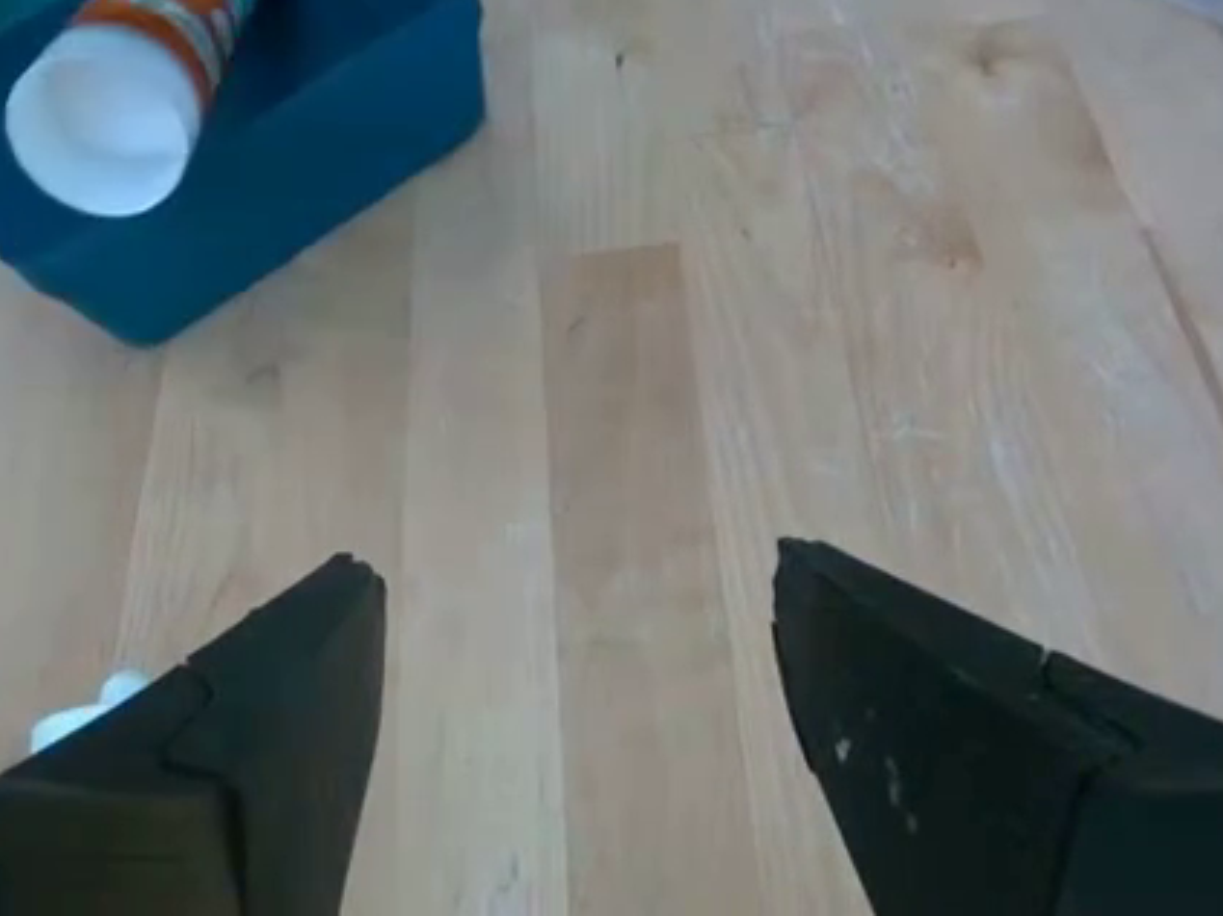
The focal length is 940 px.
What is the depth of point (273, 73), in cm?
40.4
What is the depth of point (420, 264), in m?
0.34
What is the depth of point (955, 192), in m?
0.31
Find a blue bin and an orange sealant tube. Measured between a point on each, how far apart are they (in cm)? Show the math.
Blue bin: at (333, 122), depth ≈ 31.2 cm
Orange sealant tube: at (146, 36), depth ≈ 27.1 cm
Difference in the image plane ≈ 5.0 cm
Depth difference = 31.2 − 27.1 = 4.1 cm
Straight-line distance = √(difference in the image plane² + depth difference²) = √(5.0² + 4.1²) = 6.5 cm
